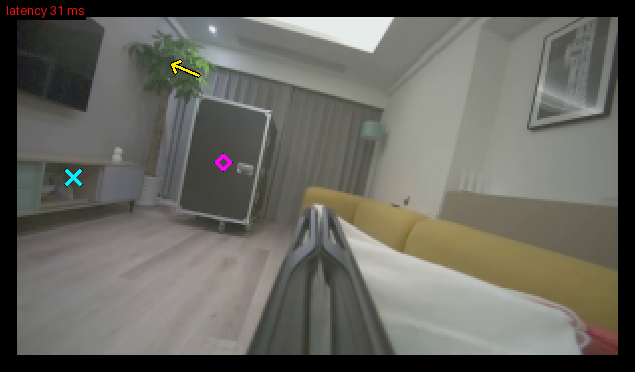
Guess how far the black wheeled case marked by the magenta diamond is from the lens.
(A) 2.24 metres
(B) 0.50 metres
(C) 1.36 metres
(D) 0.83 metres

A

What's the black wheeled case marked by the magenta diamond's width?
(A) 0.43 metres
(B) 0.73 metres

B

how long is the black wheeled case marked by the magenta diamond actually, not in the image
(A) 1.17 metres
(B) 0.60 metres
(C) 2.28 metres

A

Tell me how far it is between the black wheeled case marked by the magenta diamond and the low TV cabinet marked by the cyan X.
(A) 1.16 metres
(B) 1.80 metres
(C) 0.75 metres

A

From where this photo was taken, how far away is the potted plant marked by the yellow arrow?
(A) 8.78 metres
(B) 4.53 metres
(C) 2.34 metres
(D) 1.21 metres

C

